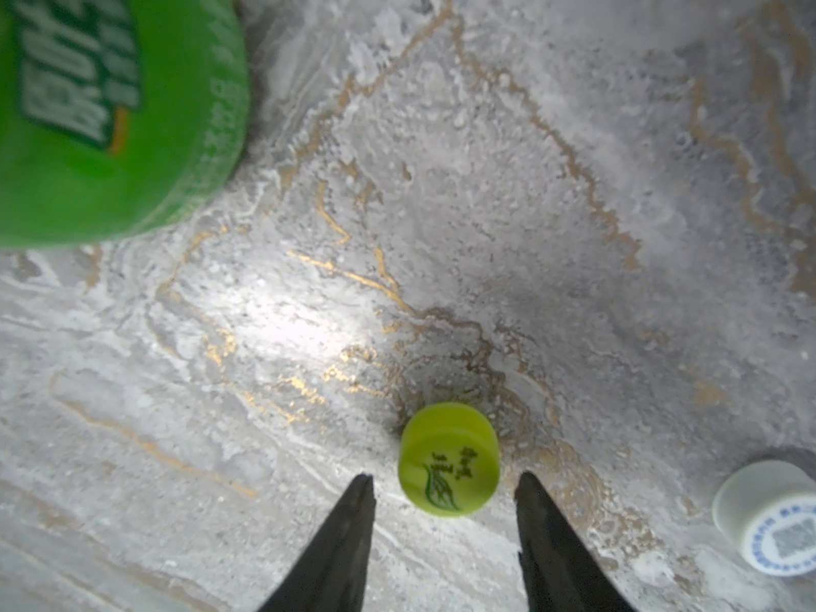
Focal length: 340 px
From the wrist cam's viewpoint, getting the tool on the green bottle means going up.
